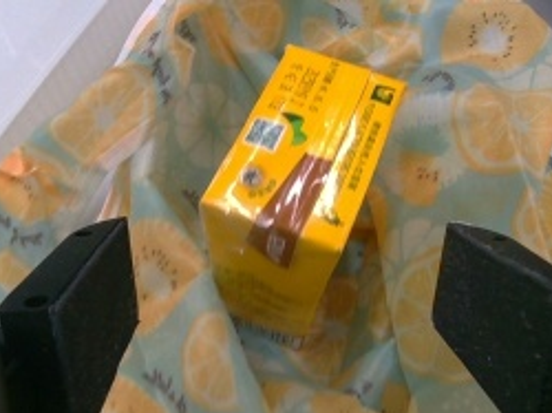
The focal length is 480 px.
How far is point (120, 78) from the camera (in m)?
0.18
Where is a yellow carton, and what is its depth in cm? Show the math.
Pixel: (283, 193)
Edge pixels: (225, 161), (355, 216)
Apparent size = √((355 − 225)² + (216 − 161)²) = 141 px
Real size ≈ 3.8 cm
Depth = focal length × real size / apparent size = 480 × 3.8 / 141 = 12.9 cm
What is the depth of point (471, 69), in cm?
20.2
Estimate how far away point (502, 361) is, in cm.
8.6
